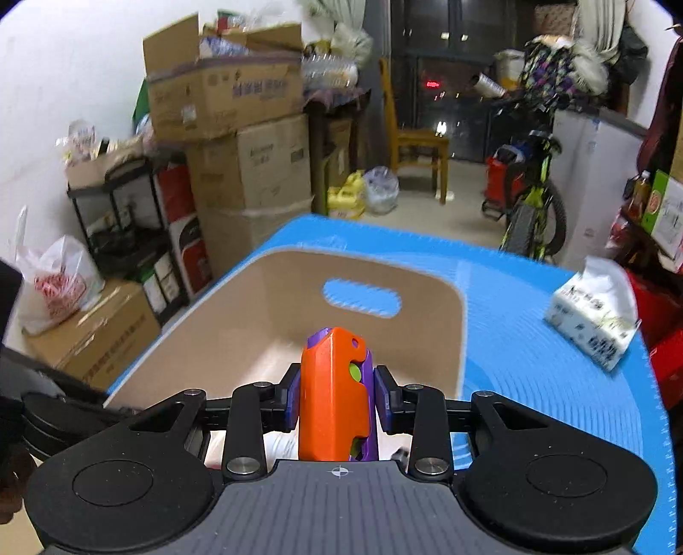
[request] Would you say the surface at (281, 79) is behind the surface at (490, 120), depth-wise, from the camera's view?
[reply] no
[request] How far is it from the surface at (146, 92) over to the surface at (559, 184)?
[reply] roughly 197.1 cm
[request] Could you estimate how far the surface at (464, 321) is from the camera?
[reply] roughly 22.5 cm
[request] need distance the surface at (306, 332) to the surface at (490, 120)
[reply] roughly 309.6 cm
